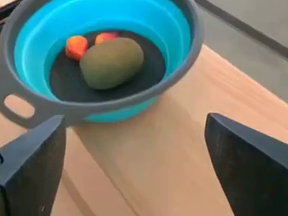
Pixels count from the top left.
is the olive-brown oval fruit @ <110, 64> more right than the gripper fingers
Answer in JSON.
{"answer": false}
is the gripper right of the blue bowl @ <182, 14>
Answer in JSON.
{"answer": false}
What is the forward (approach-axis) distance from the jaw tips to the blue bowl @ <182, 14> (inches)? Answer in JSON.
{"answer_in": 8.3}
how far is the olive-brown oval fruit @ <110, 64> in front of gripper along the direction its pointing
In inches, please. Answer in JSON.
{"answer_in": 7.1}
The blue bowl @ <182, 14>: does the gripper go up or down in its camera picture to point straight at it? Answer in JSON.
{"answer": "up"}
